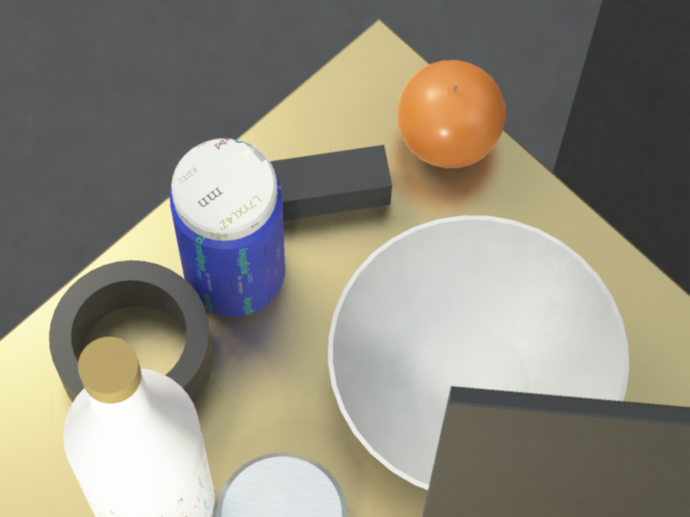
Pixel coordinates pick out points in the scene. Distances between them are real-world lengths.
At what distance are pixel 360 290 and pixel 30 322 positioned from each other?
0.232 meters

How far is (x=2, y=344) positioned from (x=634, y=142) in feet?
3.006

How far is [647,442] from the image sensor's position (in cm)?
73.5

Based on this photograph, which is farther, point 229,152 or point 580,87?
point 580,87

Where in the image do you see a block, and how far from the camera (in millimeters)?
(334, 182), 1198 millimeters

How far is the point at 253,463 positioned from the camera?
111.7cm

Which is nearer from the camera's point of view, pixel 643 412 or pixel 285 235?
pixel 643 412

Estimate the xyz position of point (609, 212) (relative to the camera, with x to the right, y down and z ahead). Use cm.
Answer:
(31.5, -5.5, 206.0)

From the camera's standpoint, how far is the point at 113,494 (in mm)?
951

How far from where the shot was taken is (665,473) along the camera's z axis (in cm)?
77.6

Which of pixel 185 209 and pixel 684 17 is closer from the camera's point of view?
pixel 185 209

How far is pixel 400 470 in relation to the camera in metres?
1.101

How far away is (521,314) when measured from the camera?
1.184 meters

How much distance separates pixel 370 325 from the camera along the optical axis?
116.4 centimetres

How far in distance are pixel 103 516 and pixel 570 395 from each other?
33.0 cm

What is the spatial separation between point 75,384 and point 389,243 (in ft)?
0.740

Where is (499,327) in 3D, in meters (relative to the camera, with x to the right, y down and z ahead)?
(0.106, 0.048, 1.186)

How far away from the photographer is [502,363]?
1.178 metres
